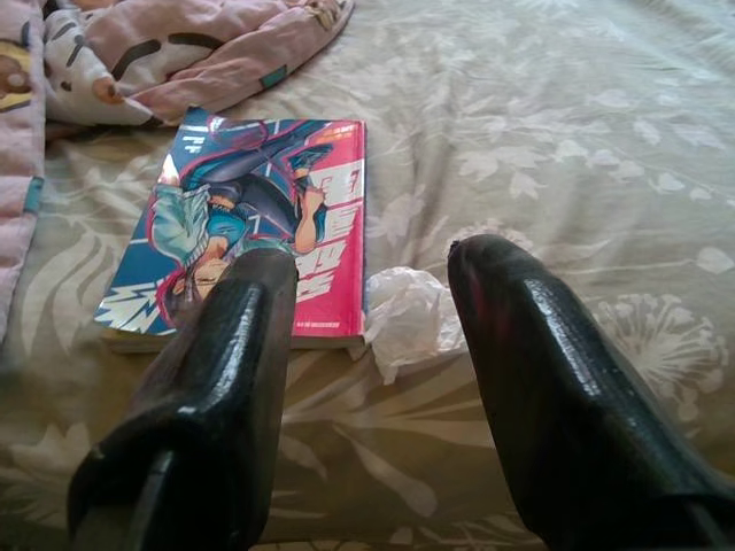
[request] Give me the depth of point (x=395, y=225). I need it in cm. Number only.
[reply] 31.4
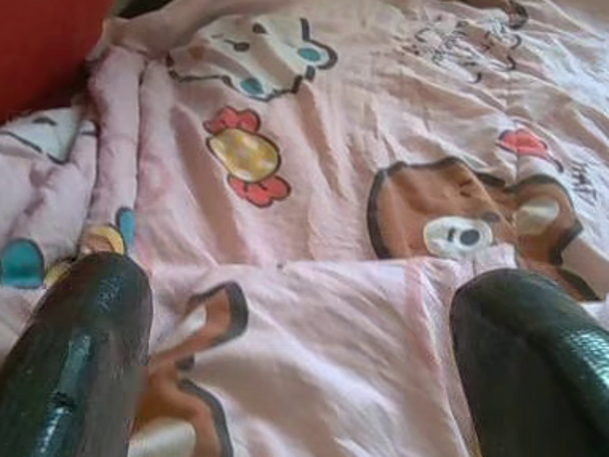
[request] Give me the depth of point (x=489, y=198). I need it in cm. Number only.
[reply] 58.7
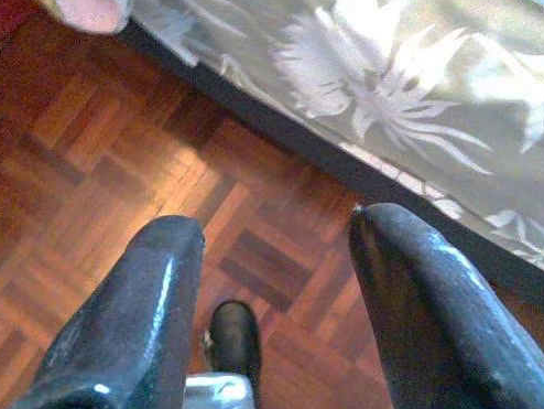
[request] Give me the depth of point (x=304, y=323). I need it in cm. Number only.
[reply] 67.9
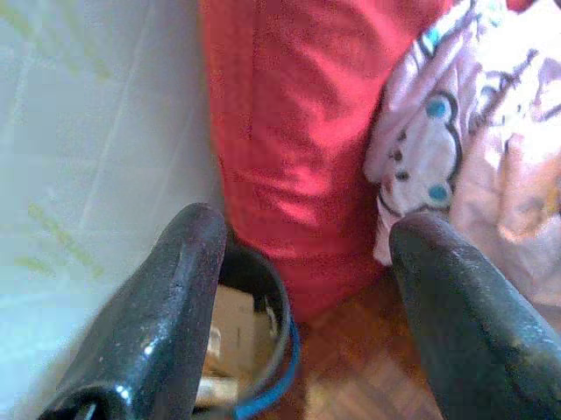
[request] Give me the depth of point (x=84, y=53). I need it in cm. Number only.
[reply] 37.2
